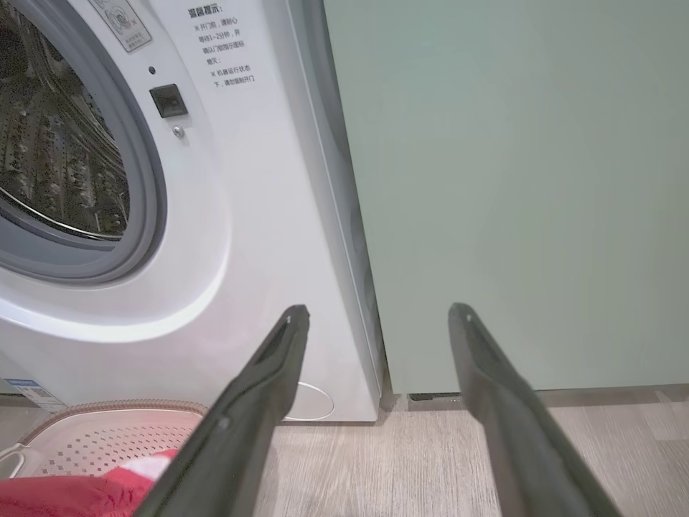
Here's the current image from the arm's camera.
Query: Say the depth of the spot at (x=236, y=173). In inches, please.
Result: 12.2
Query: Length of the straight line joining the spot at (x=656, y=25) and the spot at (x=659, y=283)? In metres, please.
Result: 0.245
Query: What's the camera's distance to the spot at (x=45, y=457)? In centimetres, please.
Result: 50.0
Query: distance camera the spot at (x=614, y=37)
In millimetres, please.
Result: 227
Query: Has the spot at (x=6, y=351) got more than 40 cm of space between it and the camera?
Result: yes
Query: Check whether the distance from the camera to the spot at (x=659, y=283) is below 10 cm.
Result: no
